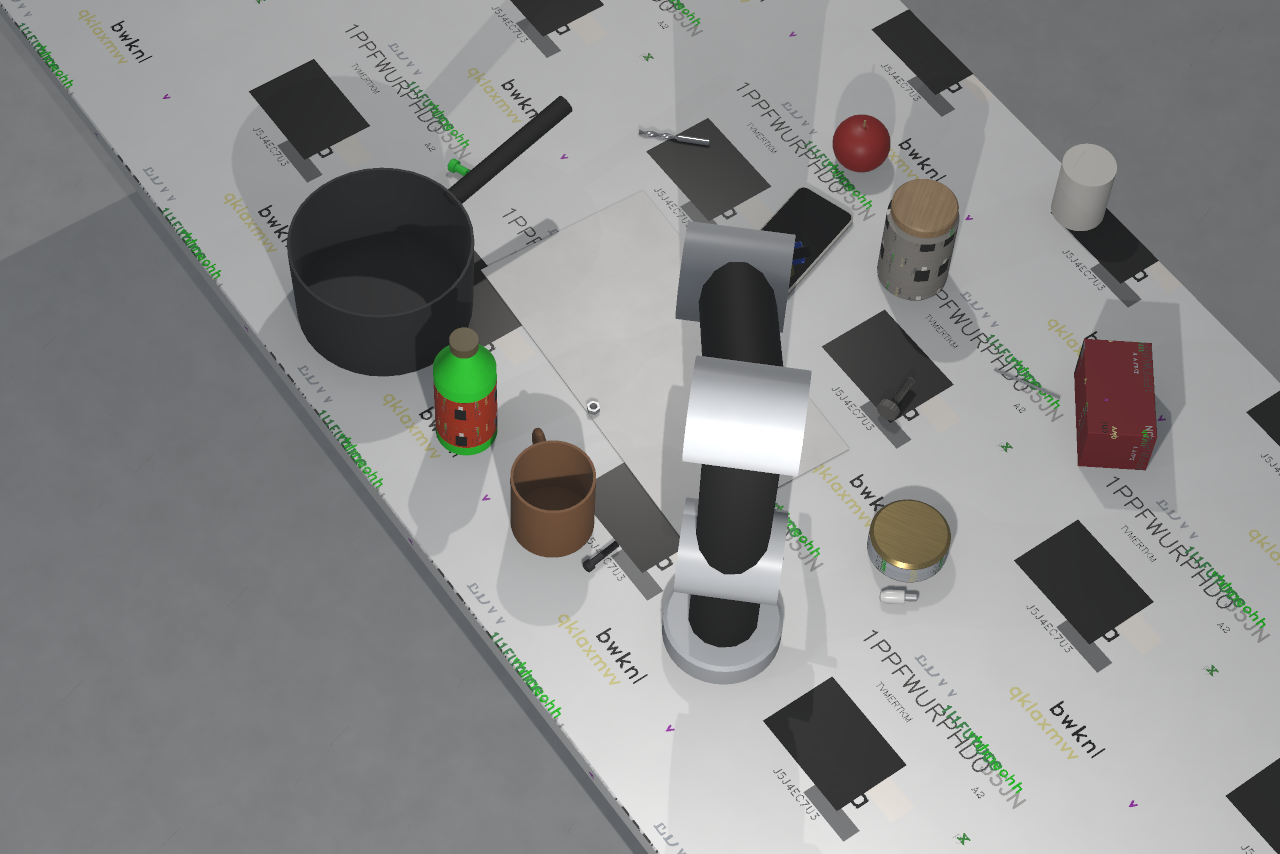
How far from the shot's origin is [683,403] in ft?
9.954

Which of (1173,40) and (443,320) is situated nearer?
(443,320)

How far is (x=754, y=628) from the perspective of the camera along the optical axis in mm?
2839

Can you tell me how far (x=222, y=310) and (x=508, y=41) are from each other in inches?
34.42

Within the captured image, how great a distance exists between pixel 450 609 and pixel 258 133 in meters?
0.809

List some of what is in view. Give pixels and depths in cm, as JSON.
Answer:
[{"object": "bottle", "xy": [465, 394], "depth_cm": 289.2}, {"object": "can", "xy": [908, 540], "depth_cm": 291.0}]

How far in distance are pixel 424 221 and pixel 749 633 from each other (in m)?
0.625

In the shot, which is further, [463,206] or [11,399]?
[11,399]

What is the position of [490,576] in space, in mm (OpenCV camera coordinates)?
(-155, 155, 2910)

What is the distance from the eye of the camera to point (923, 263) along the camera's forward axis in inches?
120.35

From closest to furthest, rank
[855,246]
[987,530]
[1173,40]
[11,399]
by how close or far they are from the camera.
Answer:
[987,530] < [855,246] < [11,399] < [1173,40]

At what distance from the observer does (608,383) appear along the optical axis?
9.990ft

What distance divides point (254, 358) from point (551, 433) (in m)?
1.059

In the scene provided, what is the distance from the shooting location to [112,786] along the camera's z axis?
141.45 inches

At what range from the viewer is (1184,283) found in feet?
13.422

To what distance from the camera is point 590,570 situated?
2.909 m

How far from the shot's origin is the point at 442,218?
308.4 cm

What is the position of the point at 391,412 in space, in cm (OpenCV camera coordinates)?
(-26.7, -1.6, 301.7)
